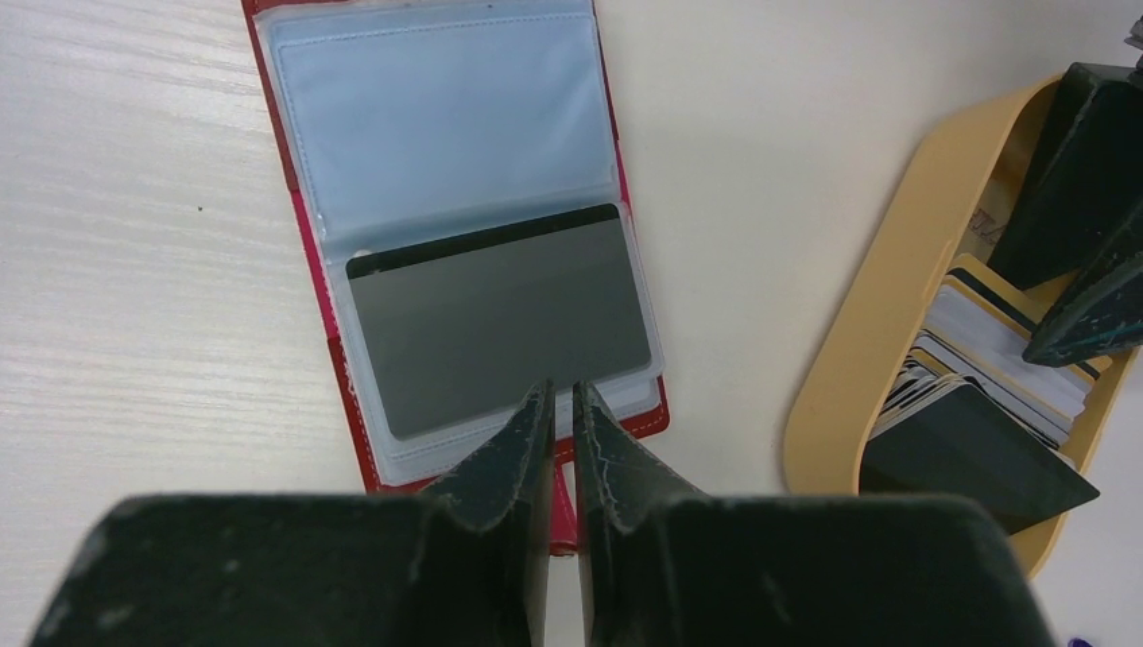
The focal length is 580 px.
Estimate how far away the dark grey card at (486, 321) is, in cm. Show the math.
Real size ≈ 8.5 cm
Endpoints: (368, 351), (635, 284)
Size in pixels = sqrt((635 - 368)^2 + (351 - 284)^2) = 275 px
Distance = focal length * real size / size in pixels = 580 * 8.5 / 275 = 17.9 cm
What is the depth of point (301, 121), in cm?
16.4
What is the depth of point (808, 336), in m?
0.23
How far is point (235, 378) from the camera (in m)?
0.17
